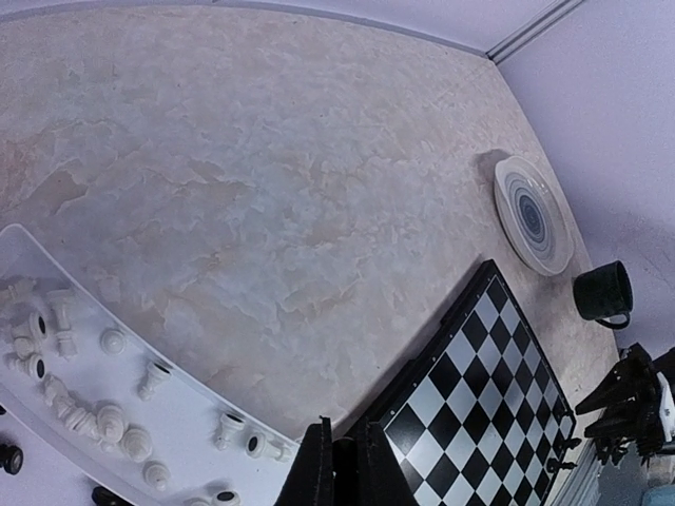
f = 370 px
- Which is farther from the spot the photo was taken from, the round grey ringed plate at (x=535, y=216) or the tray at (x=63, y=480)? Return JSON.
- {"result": "round grey ringed plate"}
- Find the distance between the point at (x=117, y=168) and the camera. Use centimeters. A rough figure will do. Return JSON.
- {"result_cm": 23}
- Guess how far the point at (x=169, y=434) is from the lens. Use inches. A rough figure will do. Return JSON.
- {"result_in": 8}
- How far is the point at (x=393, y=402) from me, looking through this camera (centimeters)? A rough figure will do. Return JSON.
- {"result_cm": 27}
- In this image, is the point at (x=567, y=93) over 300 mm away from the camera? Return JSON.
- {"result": true}
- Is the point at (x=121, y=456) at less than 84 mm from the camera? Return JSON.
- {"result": false}
